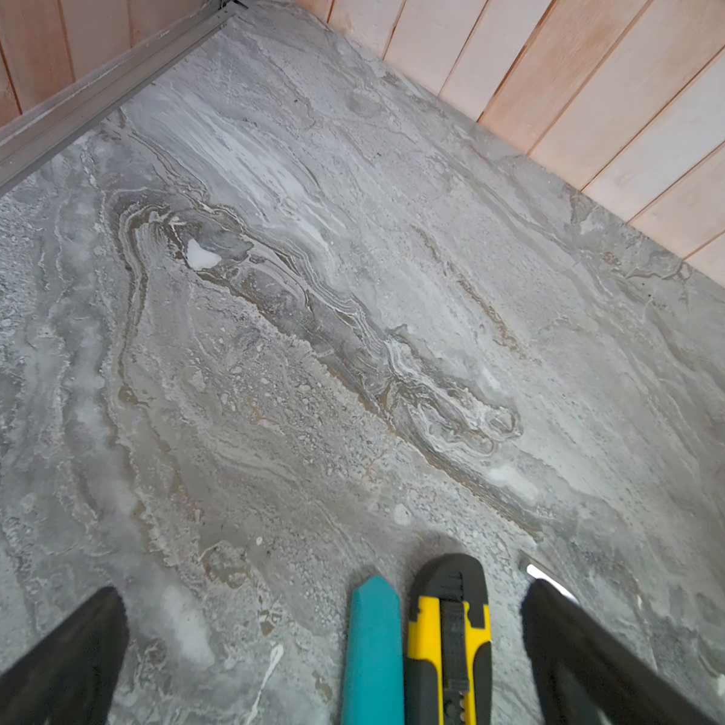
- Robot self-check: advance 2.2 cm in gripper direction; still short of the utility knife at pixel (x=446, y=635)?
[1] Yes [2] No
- 1
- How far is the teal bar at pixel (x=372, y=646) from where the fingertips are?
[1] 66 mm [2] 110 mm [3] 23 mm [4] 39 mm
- 2
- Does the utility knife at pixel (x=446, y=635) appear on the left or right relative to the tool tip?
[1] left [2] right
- 2
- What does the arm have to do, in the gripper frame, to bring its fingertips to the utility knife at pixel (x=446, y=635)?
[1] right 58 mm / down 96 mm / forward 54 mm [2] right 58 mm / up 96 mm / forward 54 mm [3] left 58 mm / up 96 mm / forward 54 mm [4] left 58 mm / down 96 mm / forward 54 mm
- 1
